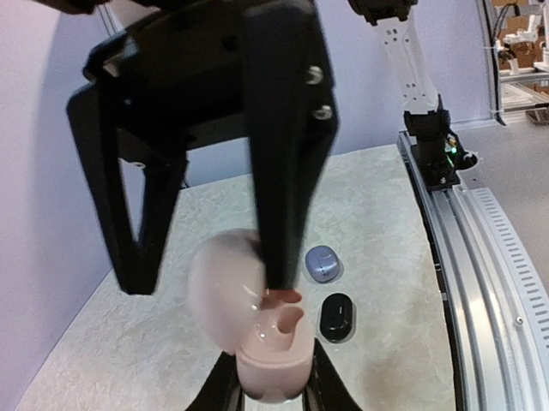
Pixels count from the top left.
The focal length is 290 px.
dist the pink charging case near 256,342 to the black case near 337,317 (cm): 28.5
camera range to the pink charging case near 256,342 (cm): 6.6
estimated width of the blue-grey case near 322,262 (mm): 48
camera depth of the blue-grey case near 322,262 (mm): 408
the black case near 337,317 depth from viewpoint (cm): 32.0
